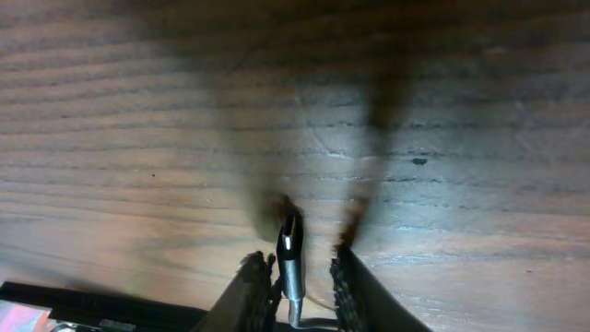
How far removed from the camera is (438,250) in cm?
8.6

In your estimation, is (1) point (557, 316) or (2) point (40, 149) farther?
(1) point (557, 316)

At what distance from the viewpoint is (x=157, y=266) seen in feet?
0.527

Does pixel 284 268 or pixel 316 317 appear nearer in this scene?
pixel 284 268

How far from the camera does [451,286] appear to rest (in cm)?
10.9

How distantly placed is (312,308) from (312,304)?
1.2 centimetres

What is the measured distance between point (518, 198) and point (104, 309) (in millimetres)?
371

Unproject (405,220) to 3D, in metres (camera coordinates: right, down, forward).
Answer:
(0.028, 0.014, 0.075)

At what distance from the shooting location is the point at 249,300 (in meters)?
0.072

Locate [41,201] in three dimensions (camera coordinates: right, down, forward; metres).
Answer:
(-0.092, 0.014, 0.109)

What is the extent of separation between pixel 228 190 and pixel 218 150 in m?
0.016

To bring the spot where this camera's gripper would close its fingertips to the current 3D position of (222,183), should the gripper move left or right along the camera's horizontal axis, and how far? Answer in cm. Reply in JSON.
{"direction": "left", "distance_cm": 1.7}

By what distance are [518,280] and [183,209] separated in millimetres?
108

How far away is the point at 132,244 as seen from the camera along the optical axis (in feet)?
0.440

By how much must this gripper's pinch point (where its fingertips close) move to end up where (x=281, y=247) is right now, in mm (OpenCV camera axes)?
(-3, -13, -15)

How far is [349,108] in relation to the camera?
4.8 centimetres

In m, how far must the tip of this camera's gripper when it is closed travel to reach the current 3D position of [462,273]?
0.056

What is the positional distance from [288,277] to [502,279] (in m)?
0.071

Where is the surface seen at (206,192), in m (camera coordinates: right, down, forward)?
(-0.023, 0.007, 0.079)

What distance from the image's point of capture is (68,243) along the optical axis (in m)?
0.155

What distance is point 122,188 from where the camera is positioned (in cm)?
8.6

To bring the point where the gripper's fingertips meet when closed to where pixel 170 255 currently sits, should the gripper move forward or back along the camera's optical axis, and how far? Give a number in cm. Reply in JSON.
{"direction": "forward", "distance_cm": 4.3}

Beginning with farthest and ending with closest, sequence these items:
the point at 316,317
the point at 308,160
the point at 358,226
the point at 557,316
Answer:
the point at 316,317 > the point at 557,316 > the point at 358,226 > the point at 308,160

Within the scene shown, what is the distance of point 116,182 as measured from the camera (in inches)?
3.27

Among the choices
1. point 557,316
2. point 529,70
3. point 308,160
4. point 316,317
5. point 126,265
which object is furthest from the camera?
point 316,317

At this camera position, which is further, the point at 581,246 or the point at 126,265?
the point at 126,265

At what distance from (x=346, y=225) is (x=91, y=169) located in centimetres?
7.0
